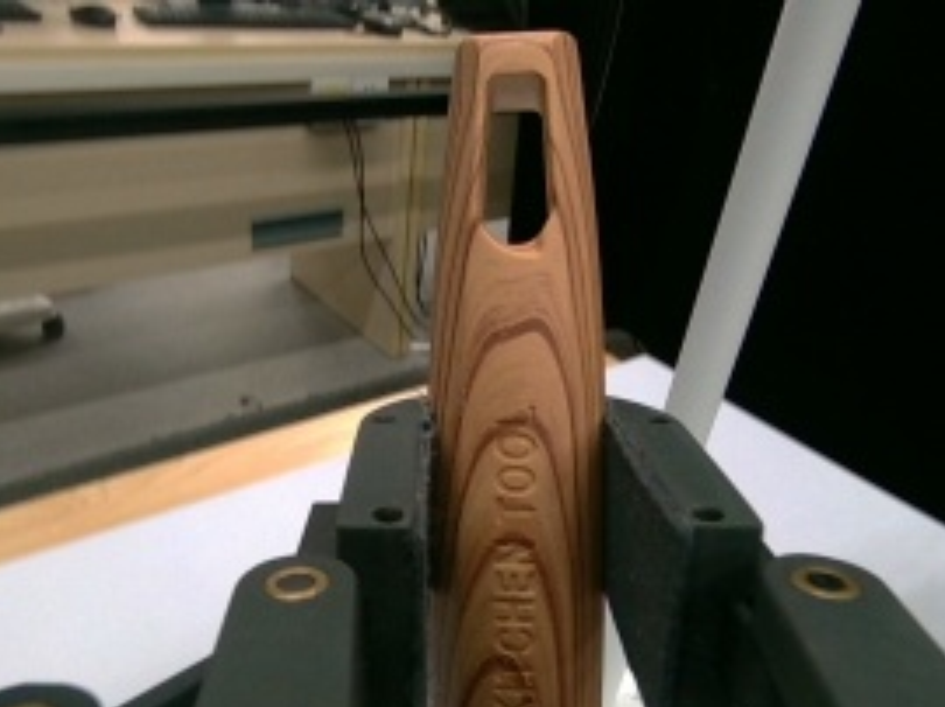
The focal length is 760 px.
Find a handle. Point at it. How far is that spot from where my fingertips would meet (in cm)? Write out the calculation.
Where the fingertips would meet: at (499, 470), depth ~ 11.4 cm
Handle: at (516, 509), depth ~ 9.5 cm
Ahead = object depth - fingertip depth = 9.5 - 11.4 = -1.9 cm
Right of the fingertips ~ 0.1 cm
Down from the fingertips ~ 0.4 cm
Straight-line distance = sqrt(ahead**2 + right**2 + down**2) = sqrt((-1.9)**2 + 0.1**2 + 0.4**2) = 1.9 cm
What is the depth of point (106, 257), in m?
1.367
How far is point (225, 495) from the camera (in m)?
0.510
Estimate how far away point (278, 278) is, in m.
2.201
